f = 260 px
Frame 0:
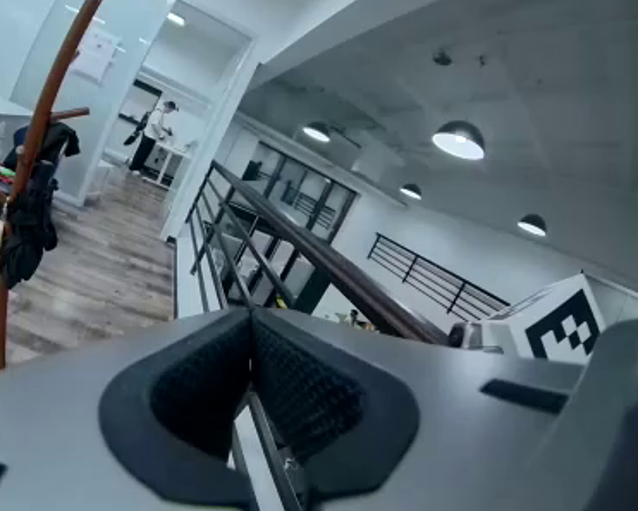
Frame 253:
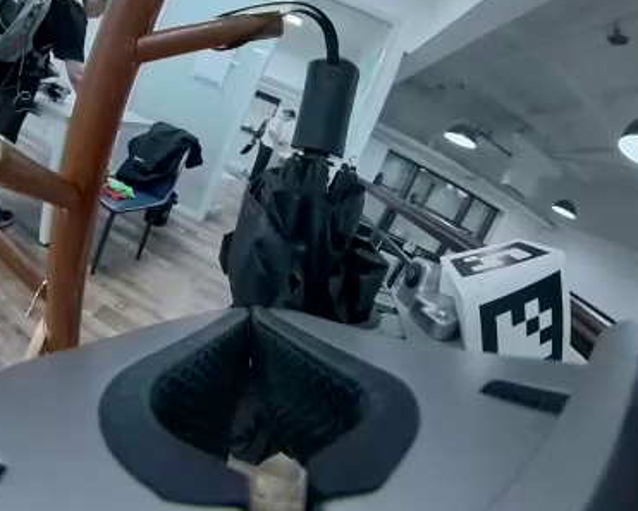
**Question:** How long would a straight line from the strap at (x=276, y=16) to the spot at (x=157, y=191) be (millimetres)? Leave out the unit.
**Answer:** 1550

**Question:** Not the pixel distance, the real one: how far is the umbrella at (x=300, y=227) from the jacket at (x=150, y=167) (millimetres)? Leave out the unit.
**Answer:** 1522

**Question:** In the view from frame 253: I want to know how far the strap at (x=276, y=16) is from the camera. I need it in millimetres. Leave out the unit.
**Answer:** 117

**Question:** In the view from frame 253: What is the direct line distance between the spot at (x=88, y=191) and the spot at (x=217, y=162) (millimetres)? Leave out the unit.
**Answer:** 2378

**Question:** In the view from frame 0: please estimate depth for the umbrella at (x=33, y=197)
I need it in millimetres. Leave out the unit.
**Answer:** 361

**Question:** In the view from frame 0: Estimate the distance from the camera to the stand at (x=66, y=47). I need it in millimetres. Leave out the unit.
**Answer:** 245

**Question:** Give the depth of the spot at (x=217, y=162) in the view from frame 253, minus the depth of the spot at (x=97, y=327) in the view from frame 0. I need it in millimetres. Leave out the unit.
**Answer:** 1020

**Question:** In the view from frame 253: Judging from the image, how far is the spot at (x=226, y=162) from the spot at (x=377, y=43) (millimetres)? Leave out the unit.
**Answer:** 1993

